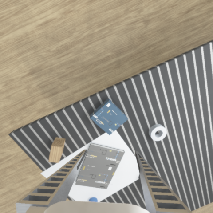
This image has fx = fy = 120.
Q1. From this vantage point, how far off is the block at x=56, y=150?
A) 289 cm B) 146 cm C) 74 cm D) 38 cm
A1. D)

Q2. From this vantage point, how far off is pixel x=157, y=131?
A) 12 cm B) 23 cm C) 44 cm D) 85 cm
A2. C)

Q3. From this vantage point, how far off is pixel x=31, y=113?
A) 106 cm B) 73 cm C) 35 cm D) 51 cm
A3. A)

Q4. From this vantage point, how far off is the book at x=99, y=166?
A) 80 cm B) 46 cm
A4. B)

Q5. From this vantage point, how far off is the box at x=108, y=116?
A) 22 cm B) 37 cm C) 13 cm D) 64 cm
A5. B)

